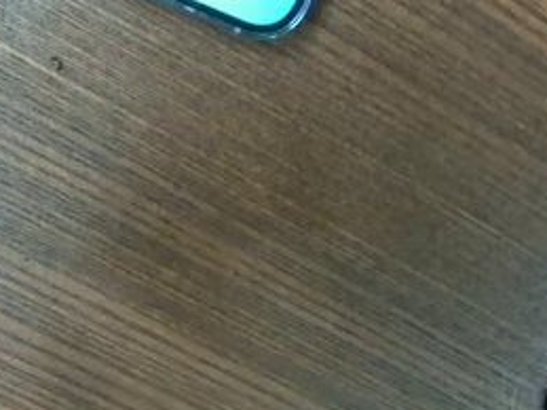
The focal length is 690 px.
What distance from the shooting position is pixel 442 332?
144 mm

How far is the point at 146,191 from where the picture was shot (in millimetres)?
133

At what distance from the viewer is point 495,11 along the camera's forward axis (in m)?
0.132

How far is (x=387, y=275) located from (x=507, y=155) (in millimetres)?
34

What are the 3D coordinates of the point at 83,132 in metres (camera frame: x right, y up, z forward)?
(-0.037, 0.014, 0.130)

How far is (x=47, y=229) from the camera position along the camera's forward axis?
0.133 metres

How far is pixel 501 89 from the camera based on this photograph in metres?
0.135

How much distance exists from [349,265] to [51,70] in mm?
69

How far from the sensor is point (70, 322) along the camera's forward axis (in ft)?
0.450

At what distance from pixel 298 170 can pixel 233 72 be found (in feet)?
0.075

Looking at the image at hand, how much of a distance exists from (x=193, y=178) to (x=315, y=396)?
0.172ft

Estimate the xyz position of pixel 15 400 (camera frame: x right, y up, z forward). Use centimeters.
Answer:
(-5.3, -4.0, 14.0)

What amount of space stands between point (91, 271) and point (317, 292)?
0.045m

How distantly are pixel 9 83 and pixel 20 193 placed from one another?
0.021 metres

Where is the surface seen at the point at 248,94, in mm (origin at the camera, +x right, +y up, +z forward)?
(-5, 21, 131)

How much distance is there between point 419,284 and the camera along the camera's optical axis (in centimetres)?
14.2

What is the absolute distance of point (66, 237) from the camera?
0.134m

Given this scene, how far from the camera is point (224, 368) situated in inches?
5.59
